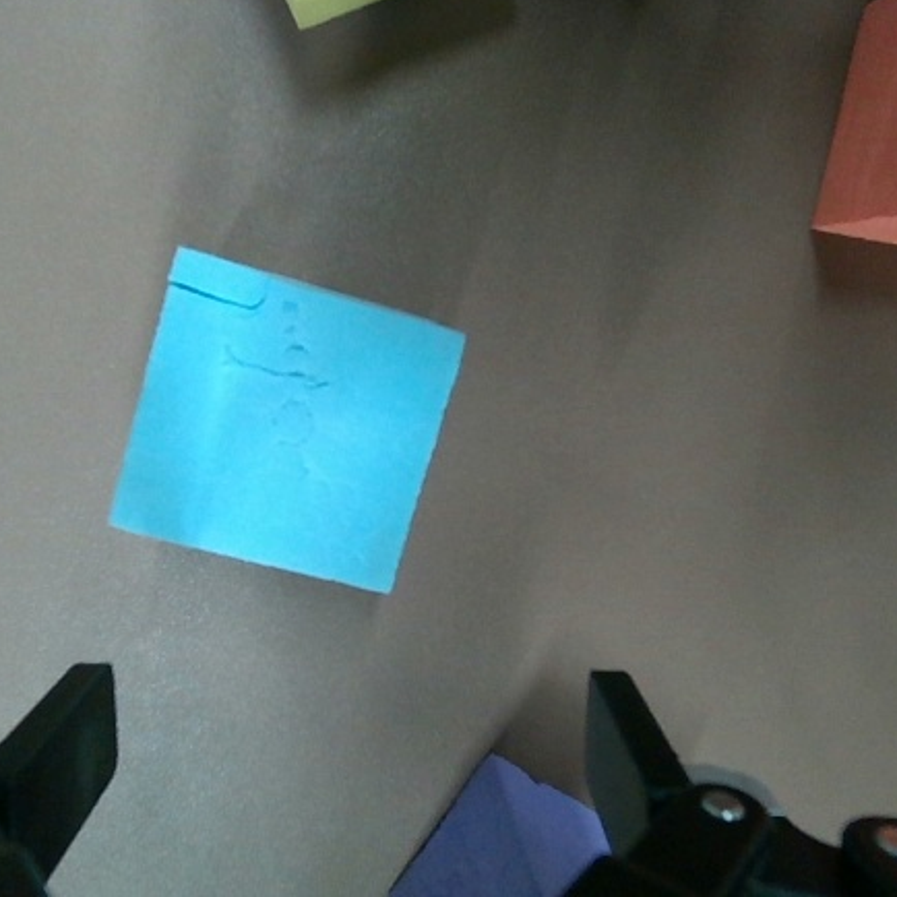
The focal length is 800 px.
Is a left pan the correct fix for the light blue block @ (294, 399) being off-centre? yes
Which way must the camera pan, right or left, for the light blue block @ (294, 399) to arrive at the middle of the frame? left
